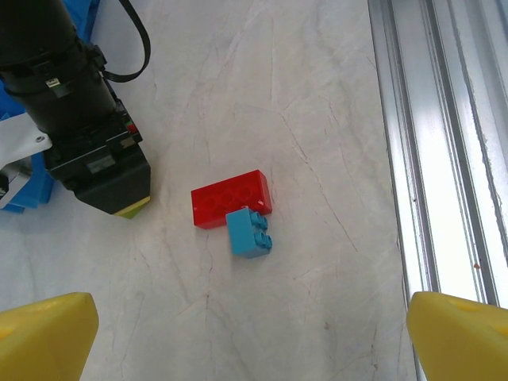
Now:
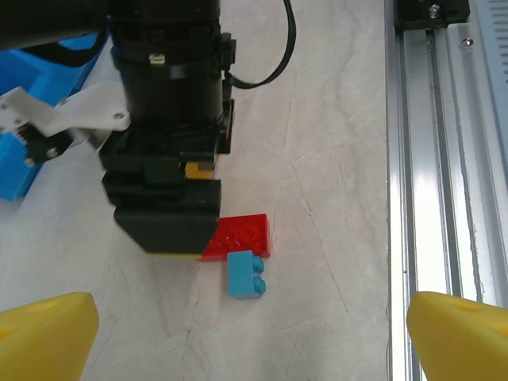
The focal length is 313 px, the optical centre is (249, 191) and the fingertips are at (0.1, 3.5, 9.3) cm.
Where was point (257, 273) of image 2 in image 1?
[260, 229]
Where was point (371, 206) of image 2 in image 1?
[369, 139]
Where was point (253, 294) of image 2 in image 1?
[259, 249]
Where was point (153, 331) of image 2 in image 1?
[176, 301]
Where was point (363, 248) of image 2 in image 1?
[365, 184]
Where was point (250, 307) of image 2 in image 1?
[260, 264]
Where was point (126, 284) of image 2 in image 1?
[146, 263]
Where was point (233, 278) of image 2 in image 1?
[235, 237]
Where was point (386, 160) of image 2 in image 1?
[379, 87]
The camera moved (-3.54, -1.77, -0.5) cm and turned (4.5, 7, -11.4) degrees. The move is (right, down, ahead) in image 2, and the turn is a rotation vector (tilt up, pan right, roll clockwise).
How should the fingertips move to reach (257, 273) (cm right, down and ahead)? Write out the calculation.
In image 1: (260, 229)
Lens distortion: small
Corrected for the turn = (260, 229) rotated by (-4.5, -7, 11.4) degrees = (211, 252)
Parallax in x = 211 - 257 = -46 px
Pixels from centre = 211 - 249 = -38 px
Depth = (focal length * move right - pixels from centre * move ahead) / parallax = (313 * (-3.54) - (-38) * (-0.5)) / (-46) = (-1108.02 - 19) / (-46) = -1127.02 / (-46) = 24.5 cm
Right of the camera = (x - centre x) * depth / focal length = (257 - 249) * 24.5 / 313 = 0.6 cm
Down from the camera = (y - centre y) * depth / focal length = (273 - 191) * 24.5 / 313 = 6.4 cm
Offset = (right, down, depth) - fingertips = (0.6, 6.4, 24.5) - (0.1, 3.5, 9.3) = (0.5, 2.9, 15.2) cm
Would the fingertips close on that exact spot? no
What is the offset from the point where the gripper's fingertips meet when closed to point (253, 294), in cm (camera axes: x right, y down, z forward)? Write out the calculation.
In image 1: (259, 249)
Lens distortion: small
Corrected for the turn = (259, 249) rotated by (-4.5, -7, 11.4) degrees = (206, 272)
Parallax in x = 206 - 253 = -47 px
Pixels from centre = 206 - 249 = -43 px
Depth = (focal length * move right - pixels from centre * move ahead) / parallax = (313 * (-3.54) - (-43) * (-0.5)) / (-47) = (-1108.02 - 21.5) / (-47) = -1129.52 / (-47) = 24.0 cm
Right of the camera = (x - centre x) * depth / focal length = (253 - 249) * 24.0 / 313 = 0.3 cm
Down from the camera = (y - centre y) * depth / focal length = (294 - 191) * 24.0 / 313 = 7.9 cm
Offset = (right, down, depth) - fingertips = (0.3, 7.9, 24.0) - (0.1, 3.5, 9.3) = (0.2, 4.4, 14.7) cm
Would the fingertips close on that exact spot? no
